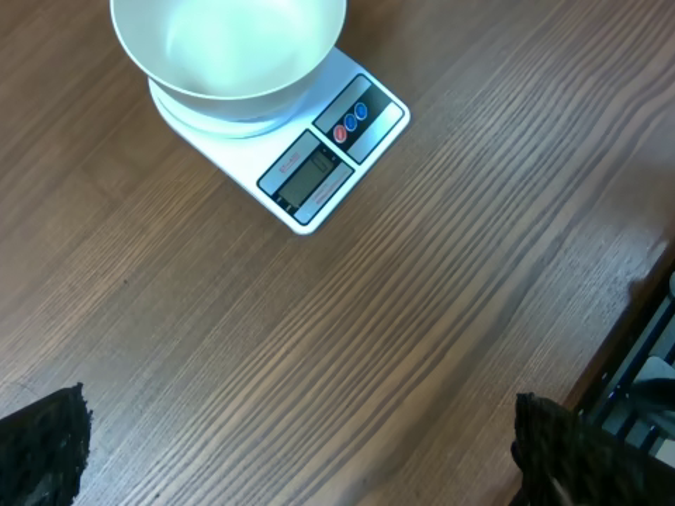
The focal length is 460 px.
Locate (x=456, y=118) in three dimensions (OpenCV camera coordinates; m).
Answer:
(0.110, -0.125, 0.431)

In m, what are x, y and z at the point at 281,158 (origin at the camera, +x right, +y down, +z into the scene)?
(-0.047, -0.080, 0.382)

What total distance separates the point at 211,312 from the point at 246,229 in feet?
0.249

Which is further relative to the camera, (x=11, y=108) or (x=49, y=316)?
(x=11, y=108)

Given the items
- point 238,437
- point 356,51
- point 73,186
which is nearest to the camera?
point 238,437

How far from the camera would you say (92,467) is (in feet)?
1.112

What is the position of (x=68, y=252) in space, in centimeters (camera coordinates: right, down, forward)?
(-22.7, -0.1, 36.9)

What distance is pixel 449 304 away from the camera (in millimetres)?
396

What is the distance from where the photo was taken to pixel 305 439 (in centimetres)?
36.1

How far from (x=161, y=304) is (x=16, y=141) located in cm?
19.8

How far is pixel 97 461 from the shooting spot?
340 mm

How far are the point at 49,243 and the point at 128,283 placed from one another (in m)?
0.076

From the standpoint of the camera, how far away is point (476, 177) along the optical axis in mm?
421

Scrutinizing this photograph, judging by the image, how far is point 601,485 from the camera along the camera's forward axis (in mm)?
74

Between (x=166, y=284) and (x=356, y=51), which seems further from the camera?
(x=356, y=51)

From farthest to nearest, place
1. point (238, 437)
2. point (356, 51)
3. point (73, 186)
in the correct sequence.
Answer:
1. point (356, 51)
2. point (73, 186)
3. point (238, 437)

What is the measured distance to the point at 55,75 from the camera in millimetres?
399

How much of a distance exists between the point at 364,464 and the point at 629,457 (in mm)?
325

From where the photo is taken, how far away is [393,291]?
15.44 inches

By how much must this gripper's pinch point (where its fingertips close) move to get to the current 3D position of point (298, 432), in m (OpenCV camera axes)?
(-0.024, 0.109, 0.267)

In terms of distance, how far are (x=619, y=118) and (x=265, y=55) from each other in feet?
1.117

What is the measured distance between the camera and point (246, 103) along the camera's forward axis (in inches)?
12.20

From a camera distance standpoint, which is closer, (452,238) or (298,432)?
(298,432)

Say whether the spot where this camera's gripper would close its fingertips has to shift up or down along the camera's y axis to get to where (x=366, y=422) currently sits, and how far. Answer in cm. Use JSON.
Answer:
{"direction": "down", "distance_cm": 10.3}

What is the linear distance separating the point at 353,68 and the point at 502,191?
0.174 m

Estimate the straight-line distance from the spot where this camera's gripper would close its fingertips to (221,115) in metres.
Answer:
0.290

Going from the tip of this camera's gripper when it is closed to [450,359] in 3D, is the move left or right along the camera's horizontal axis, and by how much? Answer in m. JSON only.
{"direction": "right", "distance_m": 0.101}
